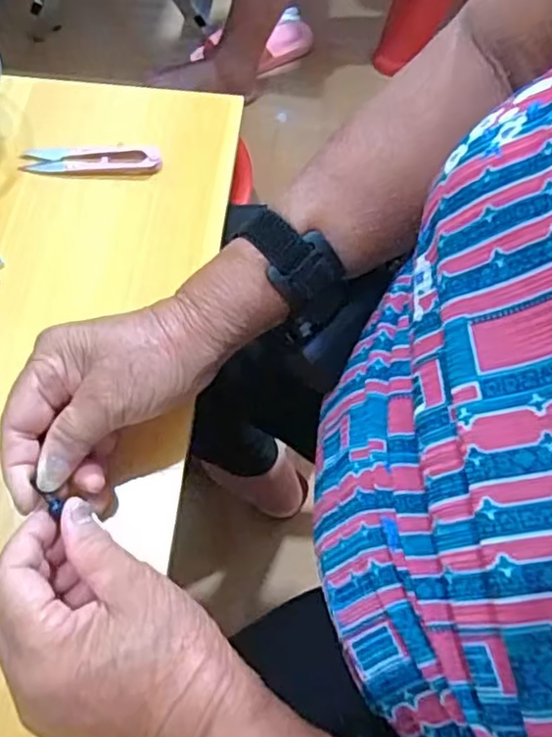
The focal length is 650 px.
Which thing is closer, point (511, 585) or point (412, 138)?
point (511, 585)

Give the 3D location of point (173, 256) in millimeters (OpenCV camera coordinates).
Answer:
(-71, -78, 433)

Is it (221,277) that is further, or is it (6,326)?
(6,326)

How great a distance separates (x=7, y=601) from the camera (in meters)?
0.282

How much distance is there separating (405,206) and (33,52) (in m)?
1.139

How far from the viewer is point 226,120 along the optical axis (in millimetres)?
476

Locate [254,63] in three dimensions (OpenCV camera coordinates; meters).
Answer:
(-0.038, -0.552, 1.118)

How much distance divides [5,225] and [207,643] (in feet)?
0.975

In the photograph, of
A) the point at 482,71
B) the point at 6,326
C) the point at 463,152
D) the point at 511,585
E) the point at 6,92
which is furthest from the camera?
the point at 6,92

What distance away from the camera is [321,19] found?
1270mm

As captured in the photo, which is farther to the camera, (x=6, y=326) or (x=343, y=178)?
(x=6, y=326)

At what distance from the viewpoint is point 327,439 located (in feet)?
1.160

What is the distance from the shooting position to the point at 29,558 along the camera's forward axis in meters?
0.300

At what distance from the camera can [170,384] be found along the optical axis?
1.062 feet

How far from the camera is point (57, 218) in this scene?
1.423 feet

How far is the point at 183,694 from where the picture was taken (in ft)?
0.902

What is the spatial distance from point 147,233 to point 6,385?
140mm

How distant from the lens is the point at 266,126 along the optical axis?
3.717 feet

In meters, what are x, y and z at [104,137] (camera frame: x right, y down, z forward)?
(-0.127, -0.172, 0.455)

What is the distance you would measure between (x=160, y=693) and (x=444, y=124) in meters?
0.284

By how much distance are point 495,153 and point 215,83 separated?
977 mm

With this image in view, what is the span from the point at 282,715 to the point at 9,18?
1280 mm

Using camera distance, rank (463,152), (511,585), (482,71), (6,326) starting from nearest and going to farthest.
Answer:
(511,585) < (463,152) < (482,71) < (6,326)
